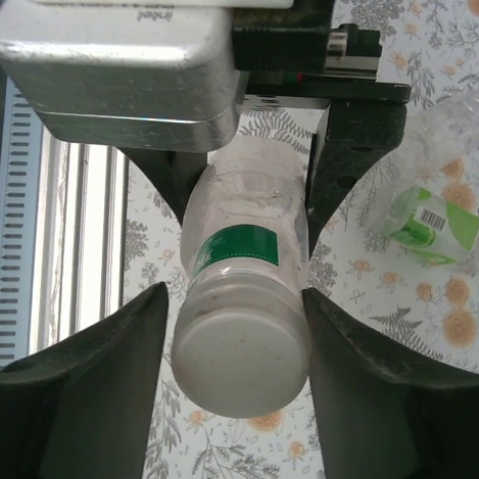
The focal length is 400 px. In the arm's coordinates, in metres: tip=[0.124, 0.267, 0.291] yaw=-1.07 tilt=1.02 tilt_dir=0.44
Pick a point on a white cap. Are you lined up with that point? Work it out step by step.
White cap: pixel (239, 357)
Spot straight below the gripper: (232, 295)
Gap right in the image ≈ -0.002 m
Gap up in the image ≈ -0.017 m
Image right, in the arm's axes = (cos(yaw), sin(yaw)) = (cos(-1.07), sin(-1.07)) = (0.480, -0.877)
Image up, in the arm's axes = (-sin(yaw), cos(yaw)) = (0.877, 0.480)
Move = gap right · image right + gap up · image up = -0.002 · (0.480, -0.877) + (-0.017) · (0.877, 0.480) = (-0.016, -0.006) m
Goal = tip + move = (0.124, 0.267) + (-0.016, -0.006) = (0.108, 0.261) m
Length of the move = √((-0.016)² + (-0.006)²) = 0.017 m
Lined up (within 0.02 m)? 0.017 < 0.02, so yes
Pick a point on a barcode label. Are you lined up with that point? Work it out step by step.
Barcode label: pixel (435, 225)
Spot straight below the gripper: (232, 295)
Gap right in the image ≈ 0.224 m
Gap up in the image ≈ 0.077 m
Image right, in the arm's axes = (cos(yaw), sin(yaw)) = (cos(-1.07), sin(-1.07)) = (0.480, -0.877)
Image up, in the arm's axes = (-sin(yaw), cos(yaw)) = (0.877, 0.480)
Move = gap right · image right + gap up · image up = 0.224 · (0.480, -0.877) + 0.077 · (0.877, 0.480) = (0.175, -0.159) m
Goal = tip + move = (0.124, 0.267) + (0.175, -0.159) = (0.299, 0.108) m
Length of the move = √(0.175² + (-0.159)²) = 0.236 m
Lined up (within 0.02 m)? 0.236 ≥ 0.02, so no
